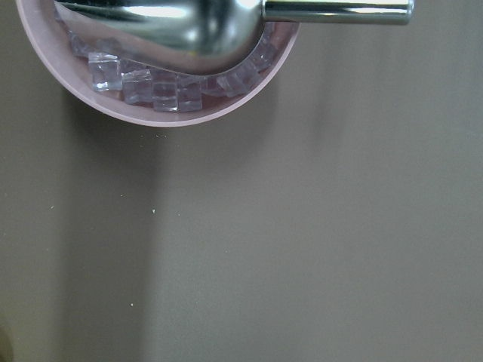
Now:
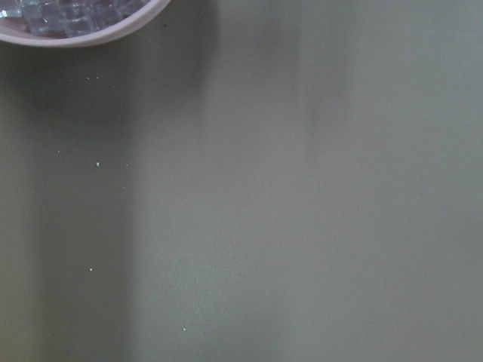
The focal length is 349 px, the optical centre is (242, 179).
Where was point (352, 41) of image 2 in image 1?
[389, 130]
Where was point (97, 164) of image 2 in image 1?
[153, 210]
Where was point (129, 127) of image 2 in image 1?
[186, 181]
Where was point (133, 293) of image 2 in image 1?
[167, 330]
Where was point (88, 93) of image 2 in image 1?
[155, 148]
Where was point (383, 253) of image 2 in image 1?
[395, 318]
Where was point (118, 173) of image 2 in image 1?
[171, 220]
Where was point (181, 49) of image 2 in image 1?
[241, 120]
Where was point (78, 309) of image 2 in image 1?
[114, 339]
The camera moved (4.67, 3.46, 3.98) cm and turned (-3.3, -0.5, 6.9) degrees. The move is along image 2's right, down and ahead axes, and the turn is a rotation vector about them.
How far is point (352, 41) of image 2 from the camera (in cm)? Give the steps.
Match in image 1: (389, 130)
Lens distortion: small
Corrected for the turn = (389, 130) rotated by (3.3, 0.5, -6.9) degrees = (386, 91)
Disparity in y = 91 - 41 = 50 px
Pixels from centre = 91 - 179 = -88 px
Depth = (focal length × move down - pixels from centre × move ahead) / disparity = (349 × 3.46 - (-88) × 3.98) / 50 = (1207.54 - (-350.24)) / 50 = 1557.78 / 50 = 31.2 cm
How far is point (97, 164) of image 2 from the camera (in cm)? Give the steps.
Match in image 1: (153, 210)
Lens distortion: small
Corrected for the turn = (153, 210) rotated by (3.3, 0.5, -6.9) degrees = (160, 200)
Disparity in x = 160 - 97 = 63 px
Pixels from centre = 160 - 242 = -82 px
Depth = (focal length × move right - pixels from centre × move ahead) / disparity = (349 × 4.67 - (-82) × 3.98) / 63 = (1629.83 - (-326.36)) / 63 = 1956.19 / 63 = 31.1 cm
